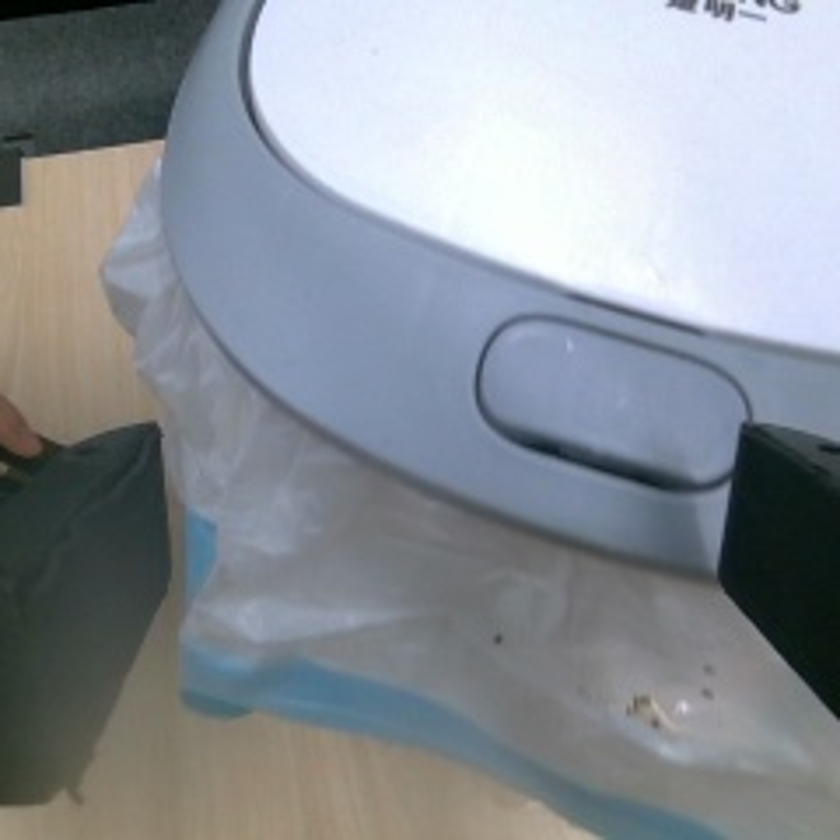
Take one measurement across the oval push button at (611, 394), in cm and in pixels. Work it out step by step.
Actual size ≈ 2.0 cm
Edge pixels: (590, 463), (628, 343)
Size in the image = √((628 − 590)² + (463 − 343)²) = 126 px
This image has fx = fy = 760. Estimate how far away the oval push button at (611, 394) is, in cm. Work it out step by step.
Depth = focal length × actual size / size in the image = 760 × 2.0 / 126 = 12.1 cm
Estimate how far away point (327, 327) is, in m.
0.12
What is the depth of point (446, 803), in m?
0.31
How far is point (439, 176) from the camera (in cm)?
13.0
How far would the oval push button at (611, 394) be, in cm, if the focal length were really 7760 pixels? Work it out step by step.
Depth = focal length × actual size / size in the image = 7760 × 2.0 / 126 = 123.2 cm
